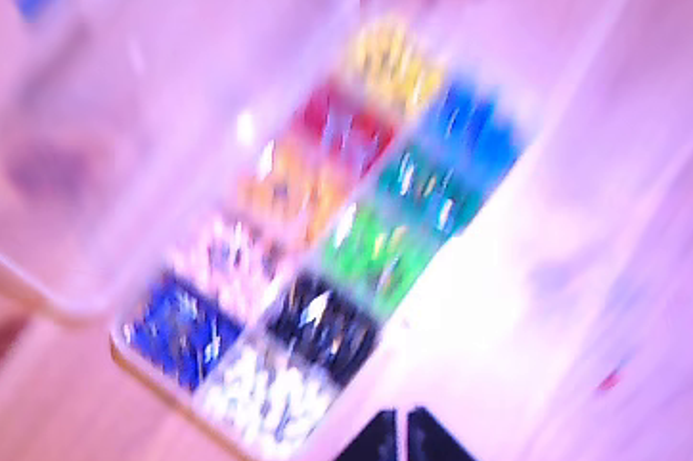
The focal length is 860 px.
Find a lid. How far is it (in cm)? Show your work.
Pixel: (89, 127)
Edges: (60, 6), (243, 163)
Apparent span = sqrt((243 - 60)**2 + (163 - 6)**2) = 241 px
Real span ~ 8.4 cm
Depth = focal length * real span / apparent span = 860 * 8.4 / 241 = 30.0 cm
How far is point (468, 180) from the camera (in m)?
0.29
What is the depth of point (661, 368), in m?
0.29
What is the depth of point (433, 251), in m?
0.28
